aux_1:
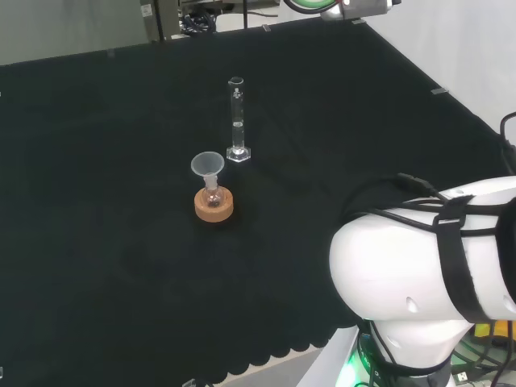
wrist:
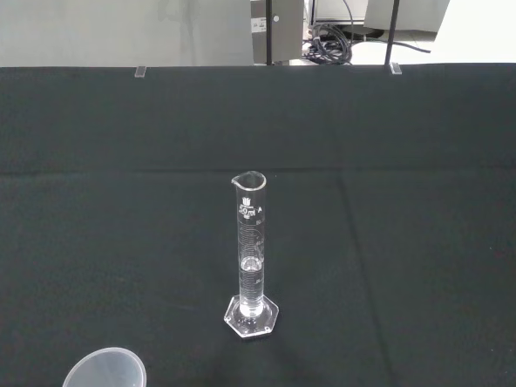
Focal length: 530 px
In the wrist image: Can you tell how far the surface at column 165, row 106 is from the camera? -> 94.2 centimetres.
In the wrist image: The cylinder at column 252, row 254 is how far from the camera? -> 52.3 centimetres.
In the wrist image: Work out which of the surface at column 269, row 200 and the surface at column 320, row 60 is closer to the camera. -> The surface at column 269, row 200.
